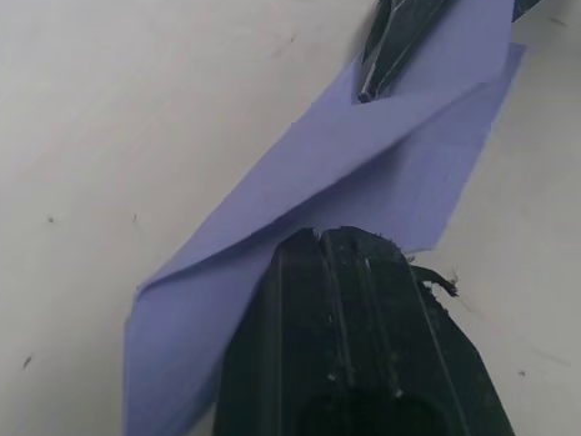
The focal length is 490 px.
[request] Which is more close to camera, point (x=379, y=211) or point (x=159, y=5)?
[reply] point (x=379, y=211)
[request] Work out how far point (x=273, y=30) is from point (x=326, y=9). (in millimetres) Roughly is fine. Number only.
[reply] 18
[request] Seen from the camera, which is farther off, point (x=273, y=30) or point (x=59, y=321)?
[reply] point (x=273, y=30)
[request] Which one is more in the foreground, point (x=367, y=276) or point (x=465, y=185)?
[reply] point (x=367, y=276)
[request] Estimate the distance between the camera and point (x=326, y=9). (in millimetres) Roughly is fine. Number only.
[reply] 139
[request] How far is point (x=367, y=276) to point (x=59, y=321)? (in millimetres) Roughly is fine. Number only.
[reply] 60
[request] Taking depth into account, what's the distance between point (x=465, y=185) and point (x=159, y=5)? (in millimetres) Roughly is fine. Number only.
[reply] 97
